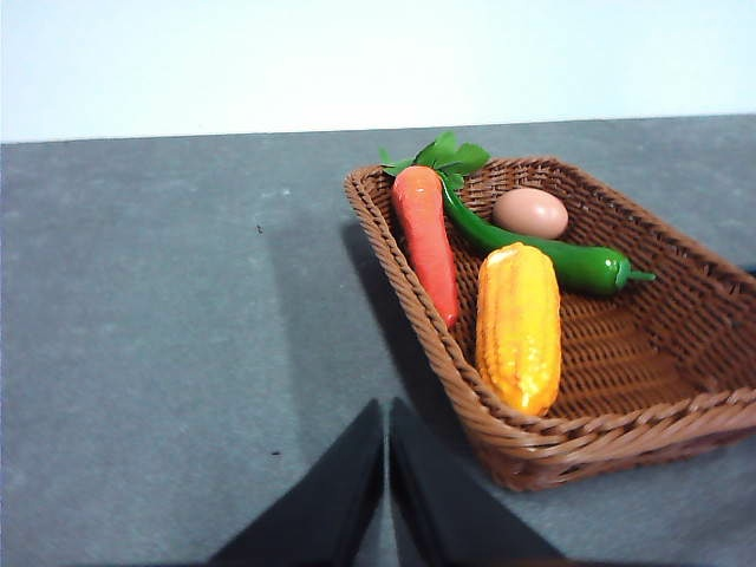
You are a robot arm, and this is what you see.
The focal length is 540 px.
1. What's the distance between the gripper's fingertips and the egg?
around 12.6 in
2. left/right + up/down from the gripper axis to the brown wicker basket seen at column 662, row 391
right: 5.9 in and down: 3.4 in
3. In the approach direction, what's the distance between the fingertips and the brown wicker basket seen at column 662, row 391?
around 5.9 in
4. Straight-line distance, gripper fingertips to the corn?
around 6.0 in
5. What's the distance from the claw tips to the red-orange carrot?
around 9.6 in
